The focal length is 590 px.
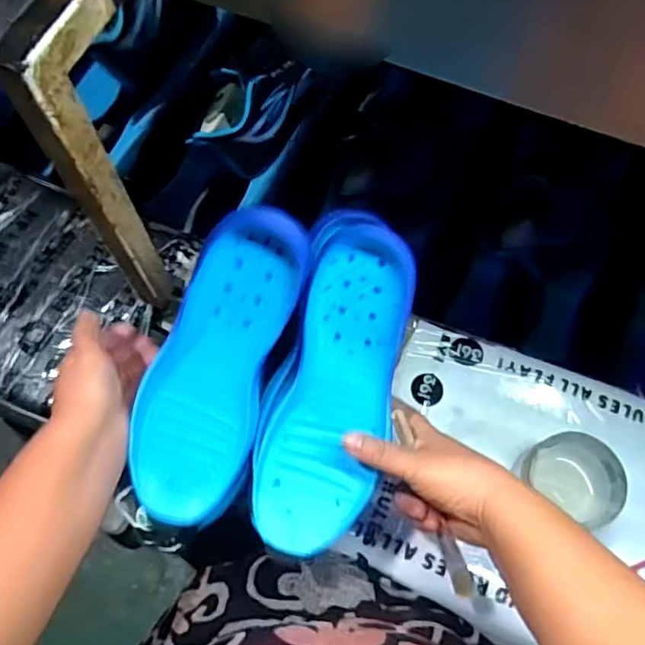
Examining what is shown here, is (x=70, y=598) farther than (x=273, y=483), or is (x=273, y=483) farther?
(x=70, y=598)

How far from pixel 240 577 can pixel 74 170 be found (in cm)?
35.6

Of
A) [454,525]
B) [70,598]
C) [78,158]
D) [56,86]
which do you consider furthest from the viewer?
[70,598]

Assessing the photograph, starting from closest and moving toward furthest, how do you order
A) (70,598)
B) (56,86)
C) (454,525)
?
(56,86) → (454,525) → (70,598)

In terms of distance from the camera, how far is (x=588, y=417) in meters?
0.57

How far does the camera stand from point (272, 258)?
43.1 centimetres

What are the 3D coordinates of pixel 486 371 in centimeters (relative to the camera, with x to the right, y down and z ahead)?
(16.5, 4.9, 58.4)

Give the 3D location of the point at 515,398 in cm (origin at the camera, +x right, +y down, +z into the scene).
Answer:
(18.9, 7.5, 57.3)

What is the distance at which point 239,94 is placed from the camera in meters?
0.73

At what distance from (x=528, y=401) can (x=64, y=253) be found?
0.50m

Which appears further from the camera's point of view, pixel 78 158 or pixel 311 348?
pixel 311 348

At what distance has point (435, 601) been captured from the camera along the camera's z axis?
1.668ft

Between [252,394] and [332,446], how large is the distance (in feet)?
0.24

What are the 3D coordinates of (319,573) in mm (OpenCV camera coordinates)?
(-2, 215, 504)

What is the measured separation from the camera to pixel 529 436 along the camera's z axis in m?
0.56

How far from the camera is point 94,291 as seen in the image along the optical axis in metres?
0.62

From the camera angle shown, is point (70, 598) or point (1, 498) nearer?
point (1, 498)

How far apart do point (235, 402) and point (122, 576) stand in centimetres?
89.6

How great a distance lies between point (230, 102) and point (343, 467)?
0.48 meters

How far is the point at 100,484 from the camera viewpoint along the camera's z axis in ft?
1.39

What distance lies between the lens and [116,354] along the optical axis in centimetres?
52.8

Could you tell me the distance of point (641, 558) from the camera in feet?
1.72

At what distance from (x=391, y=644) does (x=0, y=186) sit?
0.61 m
